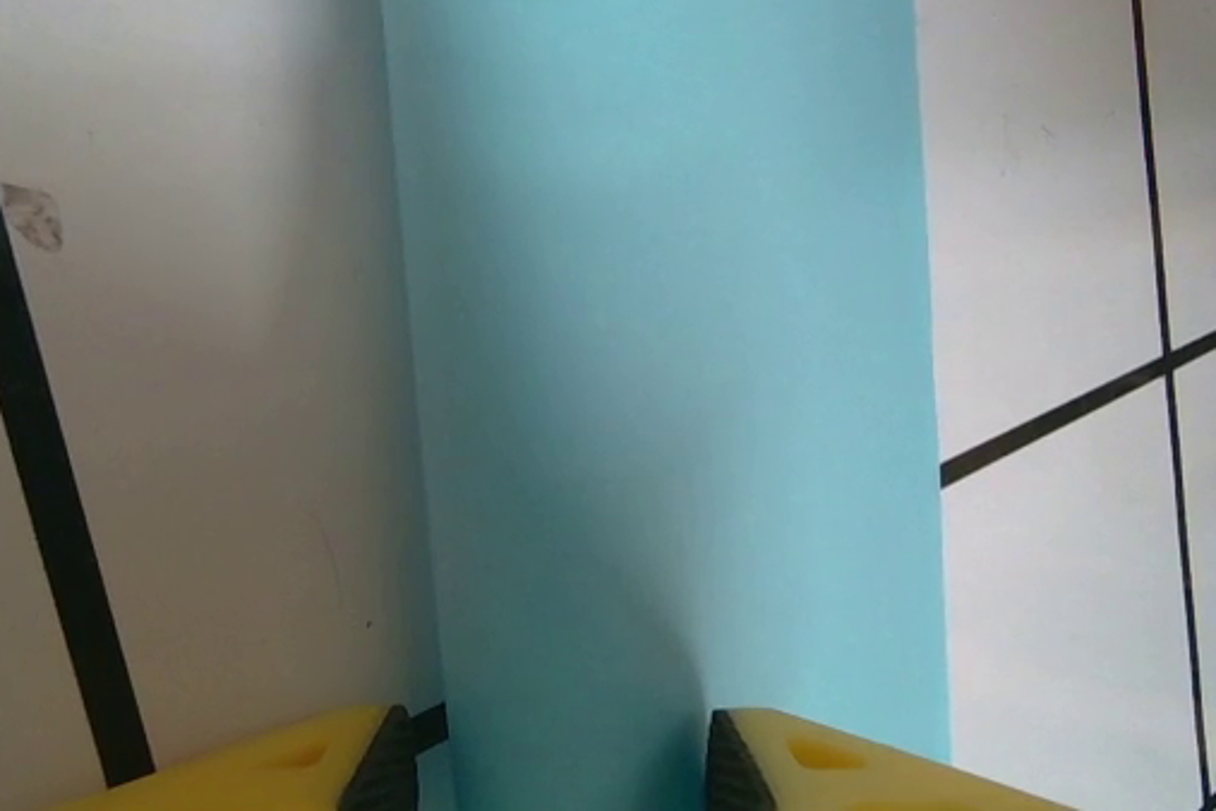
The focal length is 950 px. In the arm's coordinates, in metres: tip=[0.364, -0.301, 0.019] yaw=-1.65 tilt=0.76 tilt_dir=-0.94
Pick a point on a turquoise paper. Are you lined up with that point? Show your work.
Turquoise paper: at (653, 51)
Spot straight below the gripper: (559, 749)
Error right in the picture ≈ 0.014 m
Error up in the picture ≈ 0.072 m
Picture right, in the arm's axes = (cos(yaw), sin(yaw)) = (cos(-1.65), sin(-1.65)) = (-0.079, -0.997)
Picture up, in the arm's axes = (-sin(yaw), cos(yaw)) = (0.997, -0.079)
Move = error right × picture right + error up × picture up = 0.014 × (-0.079, -0.997) + 0.072 × (0.997, -0.079) = (0.071, -0.020) m
Target = tip + move = (0.364, -0.301) + (0.071, -0.020) = (0.435, -0.321) m
Distance to move = √(0.071² + (-0.020)²) = 0.074 m
Lined up (within 0.02 m)? 0.074 ≥ 0.02, so no
